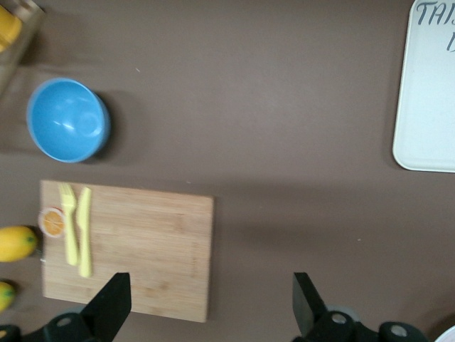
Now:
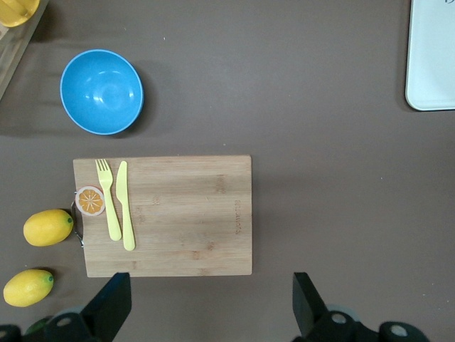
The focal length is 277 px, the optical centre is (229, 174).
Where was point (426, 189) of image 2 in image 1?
[412, 260]
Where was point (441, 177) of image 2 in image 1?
[431, 247]
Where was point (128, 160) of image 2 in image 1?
[91, 187]
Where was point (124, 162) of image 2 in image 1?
[87, 189]
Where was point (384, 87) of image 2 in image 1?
[368, 138]
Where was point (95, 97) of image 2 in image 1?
[64, 123]
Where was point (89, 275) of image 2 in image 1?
[45, 295]
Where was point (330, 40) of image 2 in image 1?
[310, 83]
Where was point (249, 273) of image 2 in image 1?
[202, 320]
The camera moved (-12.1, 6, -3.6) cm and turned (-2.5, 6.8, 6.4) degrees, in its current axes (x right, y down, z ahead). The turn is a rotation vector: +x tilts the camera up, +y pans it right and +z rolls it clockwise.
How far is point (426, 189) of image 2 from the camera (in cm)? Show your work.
Same point in image 1: (412, 260)
Lens distortion: small
With the camera's turn undone = (412, 260) rotated by (2.5, -6.8, -6.4) degrees = (373, 224)
Parallax in x = 373 - 426 = -53 px
Pixels from centre = 373 - 229 = 144 px
Depth = (focal length * move right - pixels from centre * move ahead) / parallax = (277 * (-12.1) - 144 * (-3.6)) / (-53) = (-3351.7 - (-518.4)) / (-53) = -2833.3 / (-53) = 53.5 cm
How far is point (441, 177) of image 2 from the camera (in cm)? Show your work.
Same point in image 1: (431, 247)
Lens distortion: small
With the camera's turn undone = (431, 247) rotated by (2.5, -6.8, -6.4) degrees = (389, 210)
Parallax in x = 389 - 441 = -52 px
Pixels from centre = 389 - 229 = 160 px
Depth = (focal length * move right - pixels from centre * move ahead) / parallax = (277 * (-12.1) - 160 * (-3.6)) / (-52) = (-3351.7 - (-576)) / (-52) = -2775.7 / (-52) = 53.4 cm
